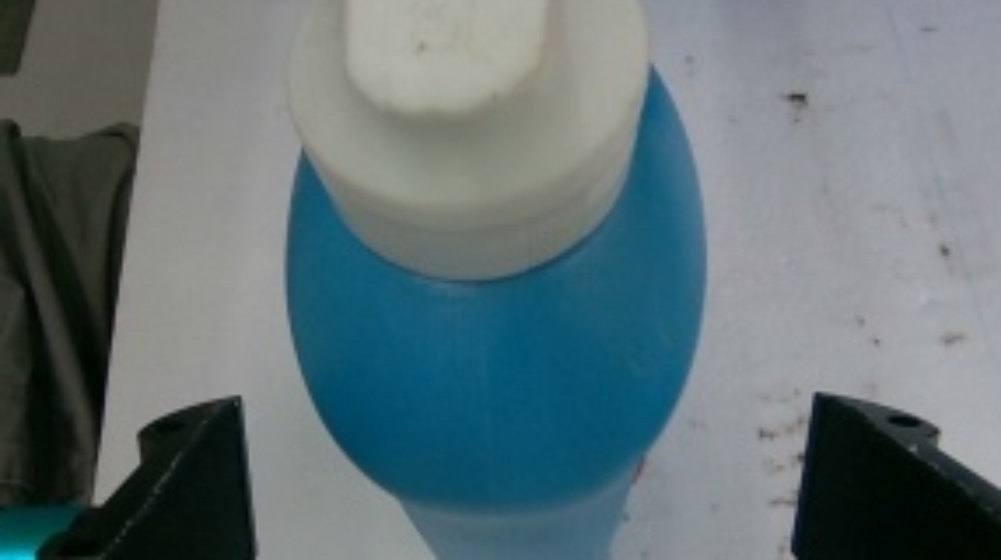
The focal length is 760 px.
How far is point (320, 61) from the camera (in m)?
0.065
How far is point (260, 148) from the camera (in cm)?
30.5
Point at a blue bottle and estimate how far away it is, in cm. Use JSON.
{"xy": [491, 383], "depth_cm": 8.0}
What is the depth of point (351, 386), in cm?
8.6
